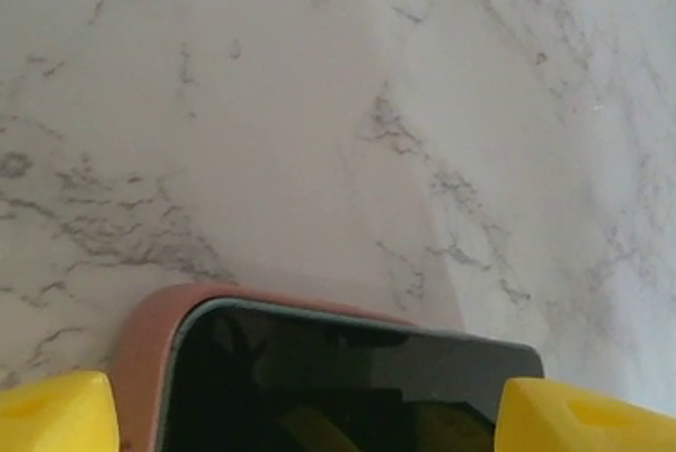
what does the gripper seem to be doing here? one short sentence It seems to be lining up to grasp a phone on the surface.
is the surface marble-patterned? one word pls Yes
What's the camera depth reading for the pink phone case at (133, 379)? Tell me briefly. Approximately 11.1 cm.
The pink phone case at (133, 379) sideways from the fingers: how far? Tell me briefly. 2.8 cm left or so.
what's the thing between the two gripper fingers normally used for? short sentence It's a phone, normally used for calls, messages and apps.
